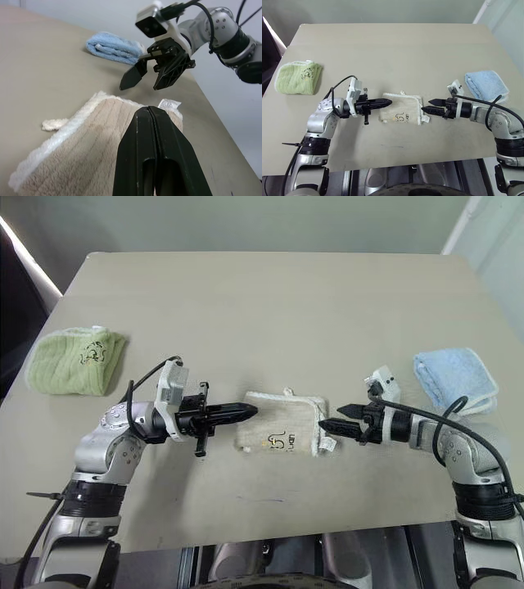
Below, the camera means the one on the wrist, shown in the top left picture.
Q1. Where along the depth axis is the towel at column 77, row 151, counting from the camera?
A1. 14.2 centimeters

Q2. What's the camera's distance to the spot at pixel column 229, row 150?
A2. 23.9 centimeters

Q3. Guess how far the spot at pixel column 58, row 189 is from the lens.
A3. 11.1 centimeters

